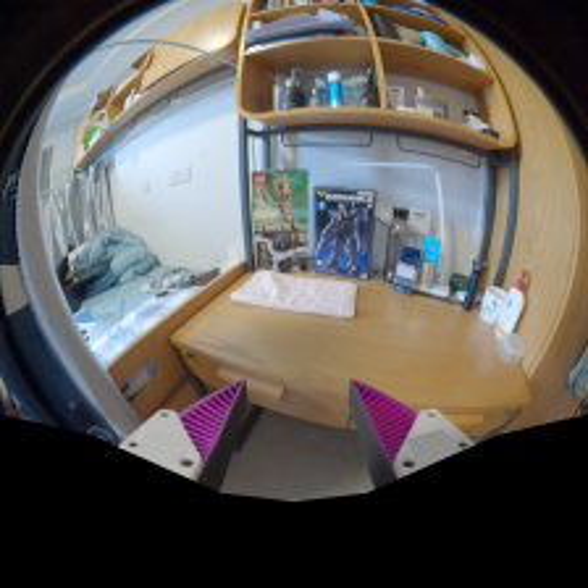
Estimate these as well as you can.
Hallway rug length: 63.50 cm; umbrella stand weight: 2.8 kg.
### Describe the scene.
A wooden desk stands beneath a shelving unit, with a pale cloth, two upright boxes and several bottles on it. To the left is a bed with rumpled bedding against a white wall. Two gripper fingers with purple ribbed inner surfaces reach in from the bottom.

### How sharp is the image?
Somewhat soft and low-resolution.

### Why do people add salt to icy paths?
Salt lowers the freezing point of water, which helps the ice melt.

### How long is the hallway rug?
63.50 cm.

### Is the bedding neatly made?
No, the bedding is rumpled and bunched up.

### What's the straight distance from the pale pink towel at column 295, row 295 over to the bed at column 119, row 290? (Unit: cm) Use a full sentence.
The estimated distance from the bed at column 119, row 290 to the pale pink towel at column 295, row 295 is 115.1cm.

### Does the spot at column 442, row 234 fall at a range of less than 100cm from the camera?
yes

